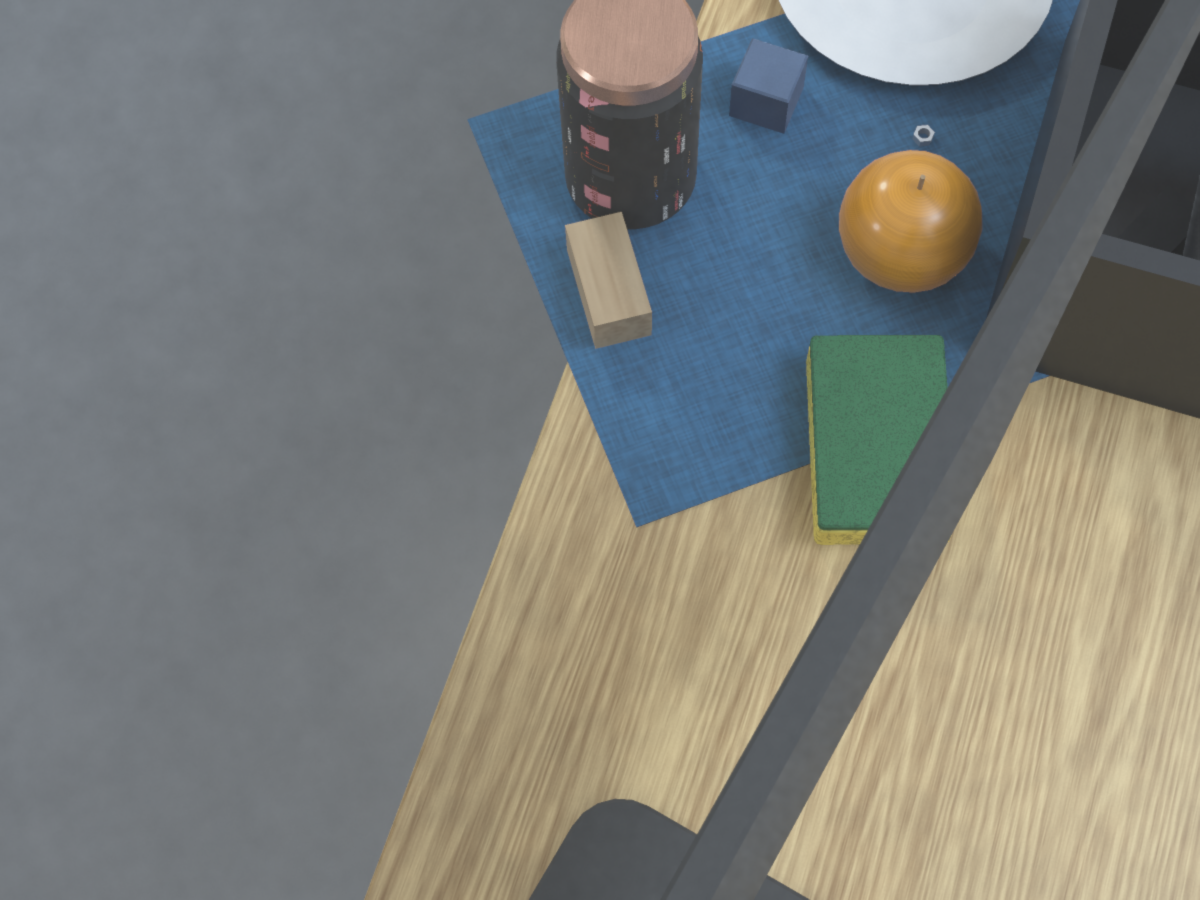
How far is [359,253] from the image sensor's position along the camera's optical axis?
1.881m

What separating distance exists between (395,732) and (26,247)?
0.675 metres

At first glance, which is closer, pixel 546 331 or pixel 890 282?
pixel 890 282

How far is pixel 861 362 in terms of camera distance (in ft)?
2.833

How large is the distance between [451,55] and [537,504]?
1207mm

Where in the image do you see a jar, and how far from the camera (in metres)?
[630,107], 0.822 metres

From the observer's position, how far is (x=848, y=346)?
0.867 metres

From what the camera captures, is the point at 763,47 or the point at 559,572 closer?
the point at 559,572

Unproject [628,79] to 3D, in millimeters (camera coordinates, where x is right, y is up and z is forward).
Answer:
(13, 169, 808)

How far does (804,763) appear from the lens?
16.83 inches

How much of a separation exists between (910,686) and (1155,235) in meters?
0.268

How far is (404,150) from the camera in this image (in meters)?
1.928

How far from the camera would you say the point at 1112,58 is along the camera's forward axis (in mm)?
947

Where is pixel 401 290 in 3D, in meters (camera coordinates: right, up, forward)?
(-0.209, 0.168, 1.862)

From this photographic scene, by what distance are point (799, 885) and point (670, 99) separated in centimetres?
36.5

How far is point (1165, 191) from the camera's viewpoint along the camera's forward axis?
0.909 meters

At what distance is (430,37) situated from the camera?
1984 millimetres

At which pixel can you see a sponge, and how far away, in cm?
[865, 422], 85.1 cm

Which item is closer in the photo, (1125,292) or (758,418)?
(1125,292)
